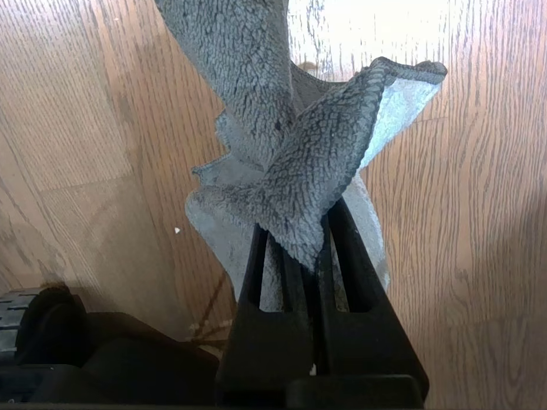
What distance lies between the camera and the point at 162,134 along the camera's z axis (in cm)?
44.6

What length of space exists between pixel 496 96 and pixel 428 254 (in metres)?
0.21

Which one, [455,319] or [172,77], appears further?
[455,319]

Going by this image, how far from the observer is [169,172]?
0.46m

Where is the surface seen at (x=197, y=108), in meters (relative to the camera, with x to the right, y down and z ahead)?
(-0.086, -0.108, 0.432)

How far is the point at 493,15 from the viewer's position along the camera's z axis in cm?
39.4

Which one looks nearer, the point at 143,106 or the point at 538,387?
the point at 143,106

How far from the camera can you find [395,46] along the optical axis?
15.89 inches

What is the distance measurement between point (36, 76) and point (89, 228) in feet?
0.63

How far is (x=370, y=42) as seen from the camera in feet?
1.32

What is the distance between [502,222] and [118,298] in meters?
0.53

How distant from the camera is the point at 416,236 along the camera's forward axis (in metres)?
0.50

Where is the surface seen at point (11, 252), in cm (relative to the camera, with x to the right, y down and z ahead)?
(-36.1, 6.6, 51.9)

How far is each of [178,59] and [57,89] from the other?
0.14 meters

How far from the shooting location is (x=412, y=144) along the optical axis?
0.45m

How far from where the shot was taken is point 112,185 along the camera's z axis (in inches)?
18.64

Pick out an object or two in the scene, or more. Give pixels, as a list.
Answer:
- small fluffy dark grey cloth (279, 171)
